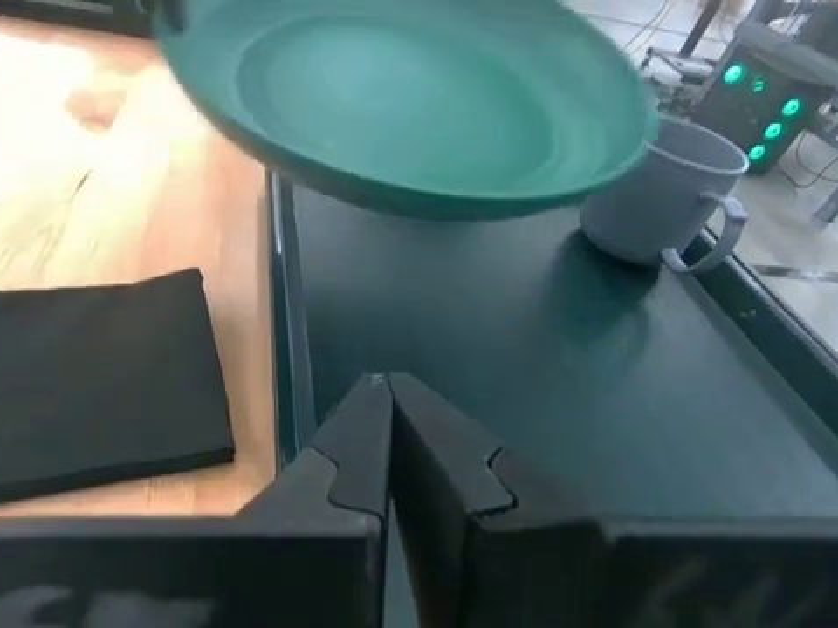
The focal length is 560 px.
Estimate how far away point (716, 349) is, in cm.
37.6
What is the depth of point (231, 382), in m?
0.280
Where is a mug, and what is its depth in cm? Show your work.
Location: (645, 217)
Edges: (628, 260), (730, 144)
Apparent size = √((730 − 628)² + (260 − 144)²) = 154 px
Actual size ≈ 10.8 cm
Distance from the camera = focal length × actual size ÷ apparent size = 560 × 10.8 ÷ 154 = 39.3 cm
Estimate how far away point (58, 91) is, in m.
0.476
